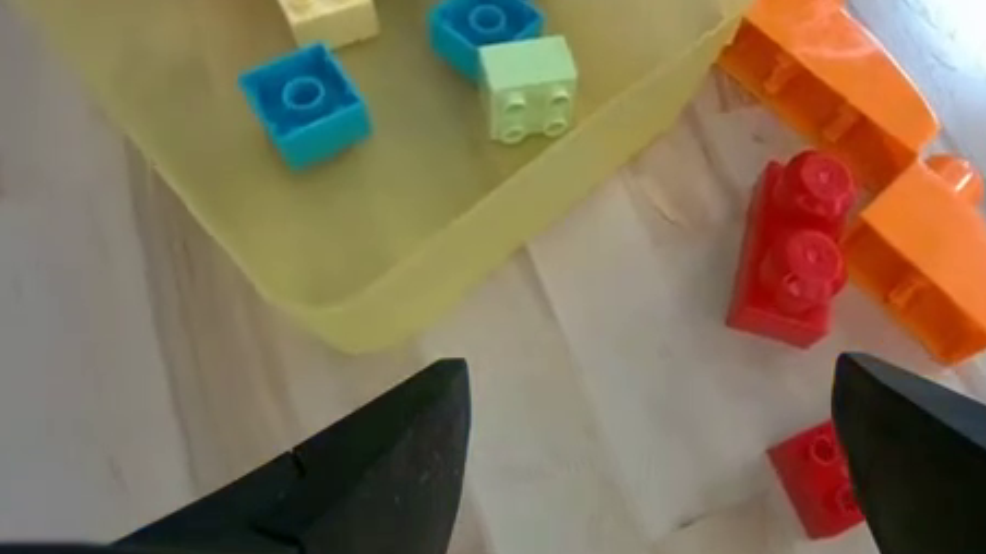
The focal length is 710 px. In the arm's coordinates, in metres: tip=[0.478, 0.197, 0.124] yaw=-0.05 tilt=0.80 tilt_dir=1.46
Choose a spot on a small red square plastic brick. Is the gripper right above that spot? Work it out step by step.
Small red square plastic brick: pixel (806, 456)
Going straight down, the gripper lands at: (607, 505)
Error right in the image ≈ 0.060 m
Error up in the image ≈ 0.013 m
Image right, in the arm's axes = (cos(yaw), sin(yaw)) = (cos(-0.05), sin(-0.05)) = (0.999, -0.050)
Image up, in the arm's axes = (-sin(yaw), cos(yaw)) = (0.050, 0.999)
Move = error right · image right + error up · image up = 0.060 · (0.999, -0.050) + 0.013 · (0.050, 0.999) = (0.061, 0.010) m
Goal = tip + move = (0.478, 0.197) + (0.061, 0.010) = (0.539, 0.207) m
Length of the move = √(0.061² + 0.010²) = 0.062 m
Lined up (within 0.02 m)? 0.062 ≥ 0.02, so no
